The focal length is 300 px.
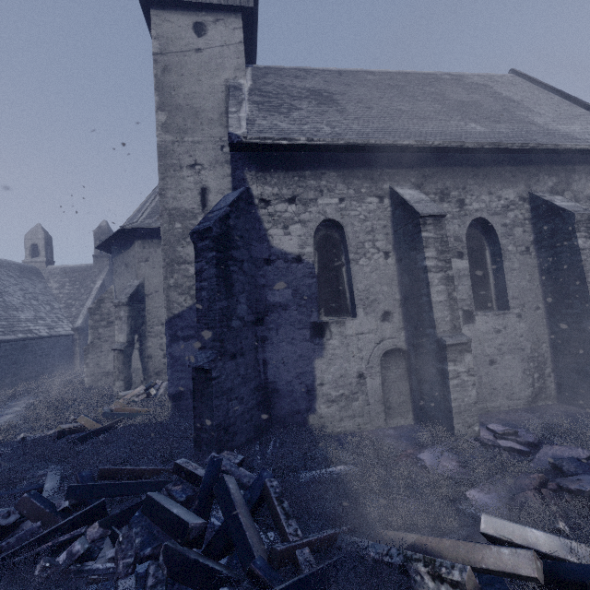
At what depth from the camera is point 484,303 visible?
8.53 m

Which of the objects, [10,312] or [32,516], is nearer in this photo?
[32,516]

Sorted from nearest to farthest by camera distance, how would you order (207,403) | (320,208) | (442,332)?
(207,403) → (442,332) → (320,208)

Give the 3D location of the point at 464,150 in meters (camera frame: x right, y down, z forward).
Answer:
(4.65, -3.97, 8.12)

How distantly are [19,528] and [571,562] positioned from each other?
649 centimetres

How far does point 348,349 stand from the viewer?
7453mm

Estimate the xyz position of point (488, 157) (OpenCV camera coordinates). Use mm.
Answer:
(5555, -3964, 8484)

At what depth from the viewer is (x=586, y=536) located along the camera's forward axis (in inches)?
125

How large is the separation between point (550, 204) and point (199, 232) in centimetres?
919

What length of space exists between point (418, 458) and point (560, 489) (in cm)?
214

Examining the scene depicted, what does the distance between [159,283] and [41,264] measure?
21927mm

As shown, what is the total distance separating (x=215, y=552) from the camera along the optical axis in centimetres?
368

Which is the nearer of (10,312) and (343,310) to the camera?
(343,310)

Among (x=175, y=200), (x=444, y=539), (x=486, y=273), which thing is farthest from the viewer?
(x=175, y=200)

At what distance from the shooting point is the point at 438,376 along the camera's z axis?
21.5 ft

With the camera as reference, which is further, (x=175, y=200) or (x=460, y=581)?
(x=175, y=200)

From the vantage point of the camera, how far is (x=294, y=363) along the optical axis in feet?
23.7

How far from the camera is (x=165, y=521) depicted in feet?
13.0

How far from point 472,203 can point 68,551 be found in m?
10.7

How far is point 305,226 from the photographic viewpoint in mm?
7543

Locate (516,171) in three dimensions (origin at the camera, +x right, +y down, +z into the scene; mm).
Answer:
(6453, -3609, 8586)

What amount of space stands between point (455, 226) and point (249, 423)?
7409mm

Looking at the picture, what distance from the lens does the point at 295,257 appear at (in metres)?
7.44
